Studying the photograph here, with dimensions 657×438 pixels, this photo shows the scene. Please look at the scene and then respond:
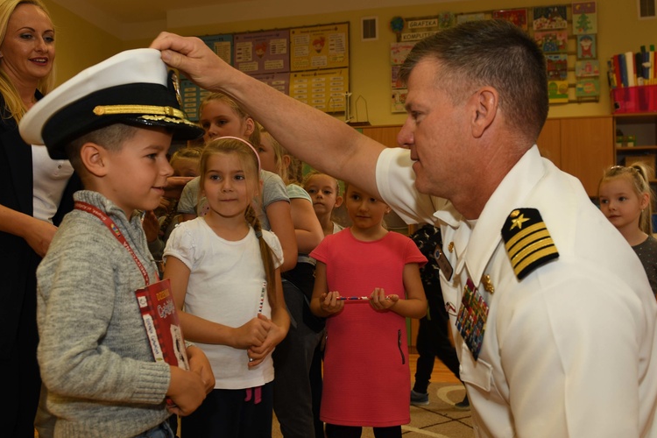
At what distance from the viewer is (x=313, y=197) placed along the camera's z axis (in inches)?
134

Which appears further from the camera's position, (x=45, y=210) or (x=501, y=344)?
(x=45, y=210)

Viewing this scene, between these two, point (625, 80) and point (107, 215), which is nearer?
point (107, 215)

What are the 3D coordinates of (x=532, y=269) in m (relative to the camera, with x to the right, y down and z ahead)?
(0.32, 0.08, 1.01)

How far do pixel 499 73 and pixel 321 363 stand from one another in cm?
233

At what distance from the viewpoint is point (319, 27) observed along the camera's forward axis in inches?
297

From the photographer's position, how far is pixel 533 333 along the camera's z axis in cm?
98

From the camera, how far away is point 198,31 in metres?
7.99

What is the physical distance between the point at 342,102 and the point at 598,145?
2798 millimetres

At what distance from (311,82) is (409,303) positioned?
17.7 feet

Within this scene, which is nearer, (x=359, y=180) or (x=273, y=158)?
(x=359, y=180)

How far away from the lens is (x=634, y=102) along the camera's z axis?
647cm

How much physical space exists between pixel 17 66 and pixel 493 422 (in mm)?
1692

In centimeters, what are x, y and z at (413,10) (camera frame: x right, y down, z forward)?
(94, -229, 724)

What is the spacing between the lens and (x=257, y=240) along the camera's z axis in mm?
2197

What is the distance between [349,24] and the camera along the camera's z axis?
24.5 feet

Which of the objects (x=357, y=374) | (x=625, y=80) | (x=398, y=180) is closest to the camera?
(x=398, y=180)

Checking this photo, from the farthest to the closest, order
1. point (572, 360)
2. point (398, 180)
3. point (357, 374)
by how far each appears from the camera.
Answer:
1. point (357, 374)
2. point (398, 180)
3. point (572, 360)

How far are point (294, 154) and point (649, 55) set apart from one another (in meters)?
5.70

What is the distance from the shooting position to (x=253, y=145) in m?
2.79

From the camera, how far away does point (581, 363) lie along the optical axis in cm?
92

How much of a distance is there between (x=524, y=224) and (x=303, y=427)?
1.55 metres

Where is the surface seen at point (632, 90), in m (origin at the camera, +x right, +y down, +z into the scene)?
(3.05, -1.29, 6.47)
